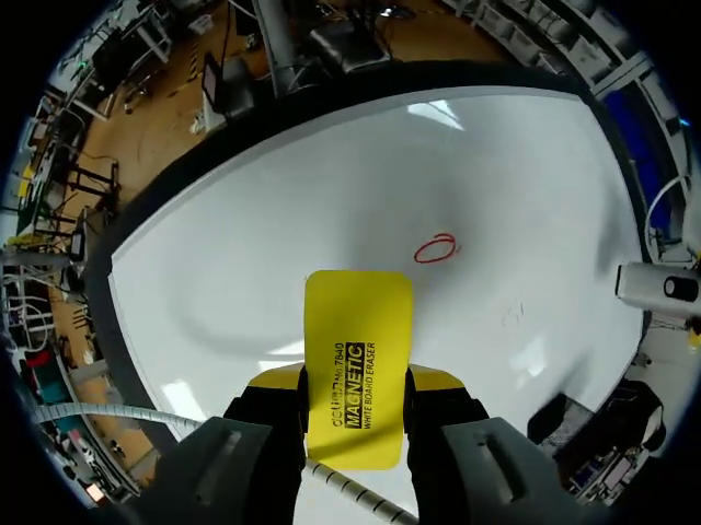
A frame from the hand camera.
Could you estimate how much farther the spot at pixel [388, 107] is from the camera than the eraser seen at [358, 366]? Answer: About 0.095 meters
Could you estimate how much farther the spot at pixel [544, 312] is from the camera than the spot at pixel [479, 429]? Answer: About 0.136 meters
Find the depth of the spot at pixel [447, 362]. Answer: About 0.182 meters
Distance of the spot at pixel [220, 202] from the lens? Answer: About 0.181 meters
